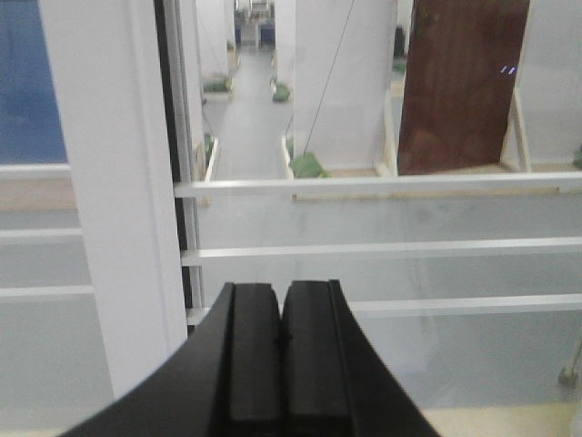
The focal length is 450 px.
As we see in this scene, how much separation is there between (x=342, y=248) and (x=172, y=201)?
14.6 cm

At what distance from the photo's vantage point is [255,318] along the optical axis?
0.098 m

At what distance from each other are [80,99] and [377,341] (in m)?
0.327

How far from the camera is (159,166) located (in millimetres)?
353

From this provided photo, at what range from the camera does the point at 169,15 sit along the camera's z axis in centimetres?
34.1

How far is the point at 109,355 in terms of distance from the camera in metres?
0.404

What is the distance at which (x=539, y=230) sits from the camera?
1.254 feet

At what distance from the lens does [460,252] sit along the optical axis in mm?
385

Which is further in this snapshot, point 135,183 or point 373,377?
point 135,183

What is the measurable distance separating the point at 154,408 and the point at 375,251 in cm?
32.4

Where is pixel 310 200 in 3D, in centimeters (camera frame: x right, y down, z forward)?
(2.4, 0.1, 36.0)

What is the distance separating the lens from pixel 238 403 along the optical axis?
0.077 meters

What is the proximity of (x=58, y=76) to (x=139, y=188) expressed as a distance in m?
0.096

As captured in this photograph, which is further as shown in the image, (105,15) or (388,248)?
(388,248)

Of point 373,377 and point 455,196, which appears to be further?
point 455,196

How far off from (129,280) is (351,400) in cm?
32.5

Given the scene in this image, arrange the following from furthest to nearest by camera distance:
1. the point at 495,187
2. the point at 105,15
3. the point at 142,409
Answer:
1. the point at 495,187
2. the point at 105,15
3. the point at 142,409

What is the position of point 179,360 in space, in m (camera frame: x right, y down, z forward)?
(-0.019, 0.030, 0.084)

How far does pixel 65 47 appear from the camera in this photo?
1.009ft

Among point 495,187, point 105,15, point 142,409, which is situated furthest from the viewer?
point 495,187

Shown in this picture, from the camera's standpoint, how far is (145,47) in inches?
12.61

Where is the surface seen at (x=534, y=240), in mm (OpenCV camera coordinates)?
(217, 36, 385)

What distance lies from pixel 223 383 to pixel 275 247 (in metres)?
0.295
